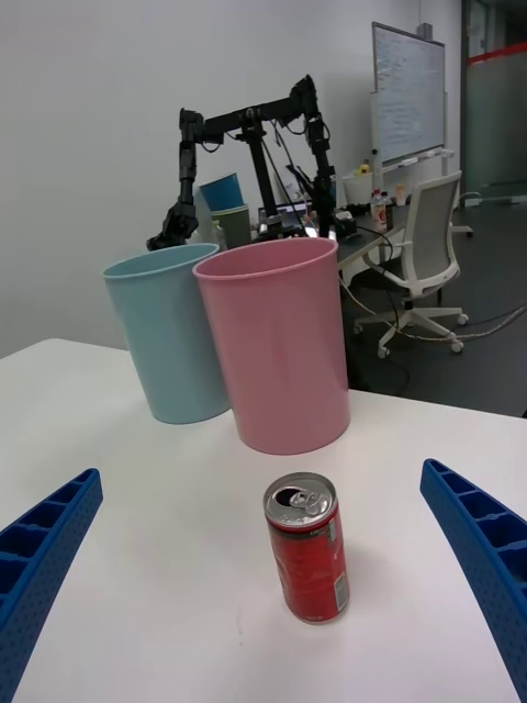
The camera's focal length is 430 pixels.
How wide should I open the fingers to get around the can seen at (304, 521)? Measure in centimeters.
About 5cm, judging by the image.

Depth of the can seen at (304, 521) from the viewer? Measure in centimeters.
Around 28cm.

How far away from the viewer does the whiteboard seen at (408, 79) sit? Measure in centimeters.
344cm.

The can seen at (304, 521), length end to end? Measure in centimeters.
11cm or so.

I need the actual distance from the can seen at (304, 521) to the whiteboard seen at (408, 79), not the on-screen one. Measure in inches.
Roughly 162in in a straight line.

